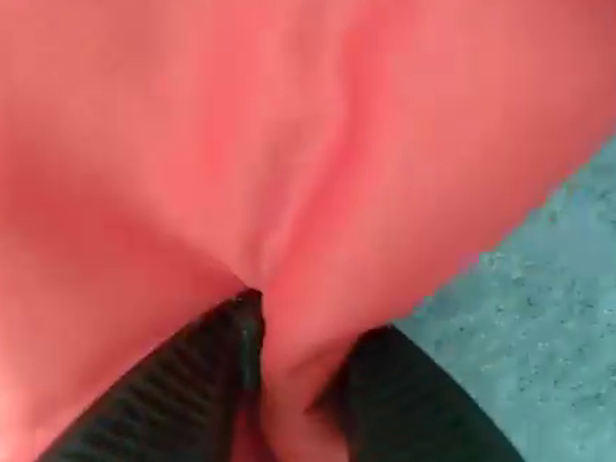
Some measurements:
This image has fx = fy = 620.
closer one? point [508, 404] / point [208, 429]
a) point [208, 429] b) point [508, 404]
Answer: a
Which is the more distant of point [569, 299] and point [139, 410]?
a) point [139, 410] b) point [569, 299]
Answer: b
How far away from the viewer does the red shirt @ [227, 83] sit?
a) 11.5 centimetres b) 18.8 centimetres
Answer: a
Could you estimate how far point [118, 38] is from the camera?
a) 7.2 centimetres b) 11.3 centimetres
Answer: b
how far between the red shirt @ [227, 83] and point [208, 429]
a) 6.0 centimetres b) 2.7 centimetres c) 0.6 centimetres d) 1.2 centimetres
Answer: a
